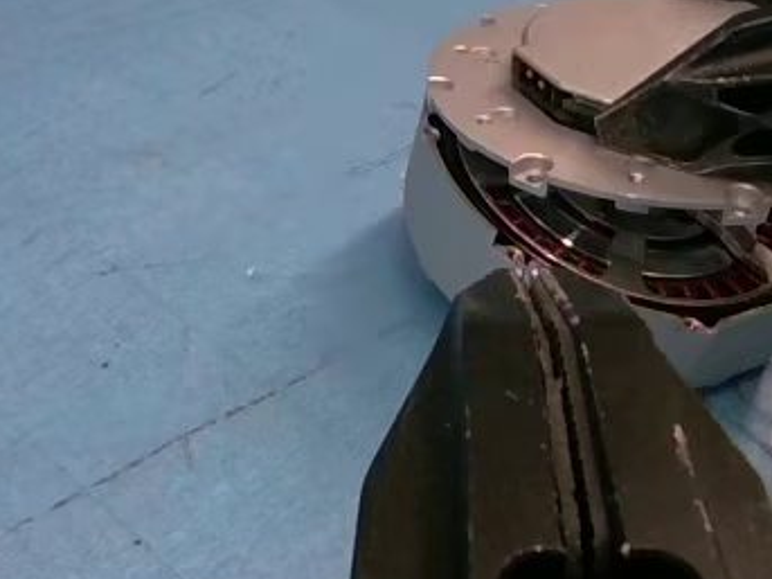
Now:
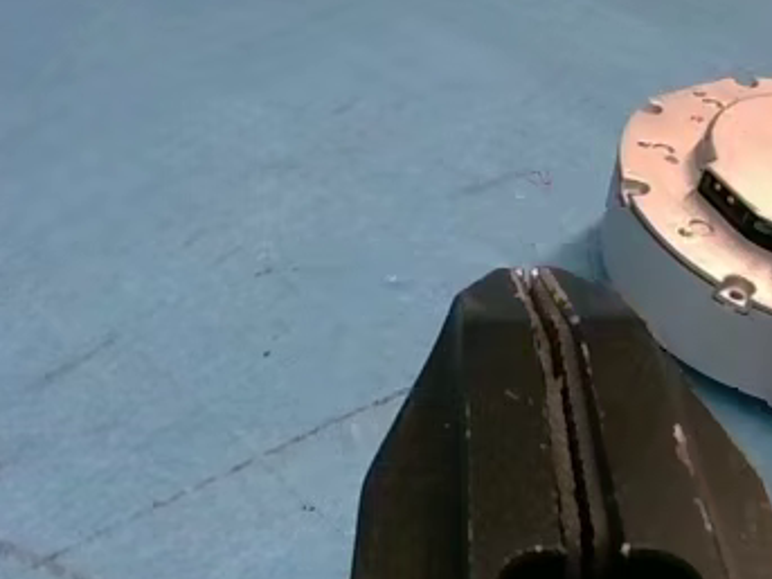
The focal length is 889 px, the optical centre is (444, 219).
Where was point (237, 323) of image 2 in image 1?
[74, 332]
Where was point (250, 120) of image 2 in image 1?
[108, 103]
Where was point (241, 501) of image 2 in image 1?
[63, 541]
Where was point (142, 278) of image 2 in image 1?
out of view
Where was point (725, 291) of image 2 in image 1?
moved
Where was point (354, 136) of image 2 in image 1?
[223, 116]
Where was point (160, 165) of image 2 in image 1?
[1, 157]
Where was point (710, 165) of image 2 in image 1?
moved
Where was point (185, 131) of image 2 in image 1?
[33, 118]
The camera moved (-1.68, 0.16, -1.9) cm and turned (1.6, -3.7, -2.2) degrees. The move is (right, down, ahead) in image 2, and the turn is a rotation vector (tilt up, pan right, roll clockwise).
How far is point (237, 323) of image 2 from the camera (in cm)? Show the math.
Same point in image 1: (74, 332)
Lens distortion: small
Without the rotation = (74, 332) rotated by (-1.6, 3.7, 2.2) degrees = (134, 341)
Disparity in x = 134 - 237 = -103 px
Pixels from centre = 134 - 444 = -310 px
Depth = (focal length · move right - pixels from centre · move ahead) / disparity = (889 · (-1.68) - (-310) · (-1.9)) / (-103) = (-1493.52 - 589) / (-103) = -2082.52 / (-103) = 20.2 cm
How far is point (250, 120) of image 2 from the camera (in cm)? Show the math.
Same point in image 1: (108, 103)
Lens distortion: small
Without the rotation = (108, 103) rotated by (-1.6, 3.7, 2.2) degrees = (177, 119)
Disparity in x = 177 - 250 = -73 px
Pixels from centre = 177 - 444 = -267 px
Depth = (focal length · move right - pixels from centre · move ahead) / disparity = (889 · (-1.68) - (-267) · (-1.9)) / (-73) = (-1493.52 - 507.3) / (-73) = -2000.82 / (-73) = 27.4 cm
